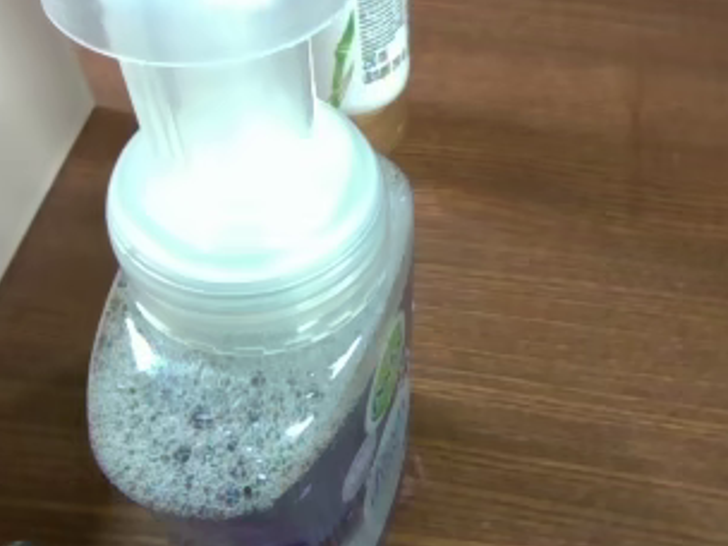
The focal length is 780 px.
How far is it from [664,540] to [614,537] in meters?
0.014

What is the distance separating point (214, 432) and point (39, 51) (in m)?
0.216

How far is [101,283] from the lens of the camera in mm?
268

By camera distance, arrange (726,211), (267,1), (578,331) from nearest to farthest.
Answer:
(267,1) < (578,331) < (726,211)

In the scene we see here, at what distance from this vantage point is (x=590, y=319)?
250 millimetres

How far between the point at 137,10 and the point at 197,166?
2.1cm

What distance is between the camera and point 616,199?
284 millimetres

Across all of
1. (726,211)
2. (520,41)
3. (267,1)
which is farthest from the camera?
(520,41)

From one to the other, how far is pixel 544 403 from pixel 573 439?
0.014 m

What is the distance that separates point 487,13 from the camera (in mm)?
362

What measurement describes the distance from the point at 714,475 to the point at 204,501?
16.1 cm

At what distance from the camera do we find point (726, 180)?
28.9 cm

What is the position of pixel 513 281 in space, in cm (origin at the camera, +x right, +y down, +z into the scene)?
(5.2, 0.3, 26.2)

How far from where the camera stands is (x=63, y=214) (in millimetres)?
289

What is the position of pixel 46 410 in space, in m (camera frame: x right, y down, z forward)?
(-0.093, 0.041, 0.238)

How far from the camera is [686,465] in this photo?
0.216 m

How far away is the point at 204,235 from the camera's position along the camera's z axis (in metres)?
0.103

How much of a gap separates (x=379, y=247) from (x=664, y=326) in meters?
0.164

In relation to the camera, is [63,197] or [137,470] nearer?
[137,470]

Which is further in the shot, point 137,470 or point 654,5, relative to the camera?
point 654,5

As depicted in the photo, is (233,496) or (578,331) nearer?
(233,496)

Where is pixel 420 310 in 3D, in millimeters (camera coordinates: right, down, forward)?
(19, 12, 255)

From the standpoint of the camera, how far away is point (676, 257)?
10.45 inches
